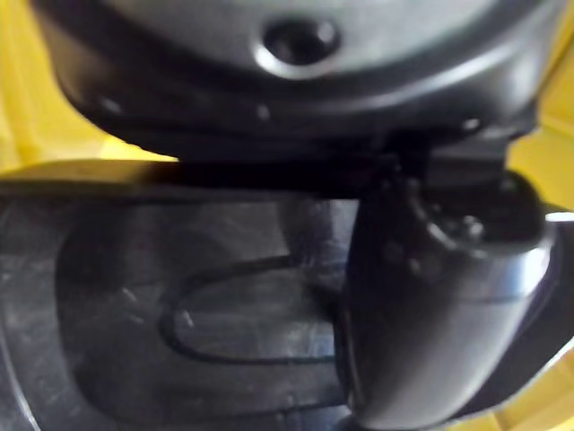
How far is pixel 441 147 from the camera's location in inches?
2.04

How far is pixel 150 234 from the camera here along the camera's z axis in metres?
0.081

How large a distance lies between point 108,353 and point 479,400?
16.7cm

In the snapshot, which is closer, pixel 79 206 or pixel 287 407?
pixel 79 206

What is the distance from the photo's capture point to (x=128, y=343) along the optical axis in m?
0.094

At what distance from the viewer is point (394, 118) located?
0.156ft

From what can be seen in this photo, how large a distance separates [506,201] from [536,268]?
0.013 m

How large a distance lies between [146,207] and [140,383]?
69mm

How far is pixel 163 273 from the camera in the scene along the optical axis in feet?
0.286

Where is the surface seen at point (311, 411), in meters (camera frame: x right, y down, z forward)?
(0.005, 0.074, 0.110)

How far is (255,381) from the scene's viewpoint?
0.105m

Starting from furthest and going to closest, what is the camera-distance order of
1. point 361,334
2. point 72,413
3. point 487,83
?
1. point 72,413
2. point 361,334
3. point 487,83

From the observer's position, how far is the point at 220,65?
4.4 centimetres

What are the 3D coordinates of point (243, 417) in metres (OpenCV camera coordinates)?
(-0.022, 0.076, 0.110)

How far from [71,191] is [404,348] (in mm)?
85

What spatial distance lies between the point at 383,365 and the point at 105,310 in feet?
0.289

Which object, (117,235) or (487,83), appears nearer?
(487,83)

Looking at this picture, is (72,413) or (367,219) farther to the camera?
(72,413)

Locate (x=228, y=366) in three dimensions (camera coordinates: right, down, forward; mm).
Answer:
(-27, 52, 102)

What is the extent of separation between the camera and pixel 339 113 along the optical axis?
0.047m

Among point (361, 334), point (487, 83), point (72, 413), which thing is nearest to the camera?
point (487, 83)

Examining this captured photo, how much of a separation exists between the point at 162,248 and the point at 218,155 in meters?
0.040

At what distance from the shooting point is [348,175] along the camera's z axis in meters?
0.068
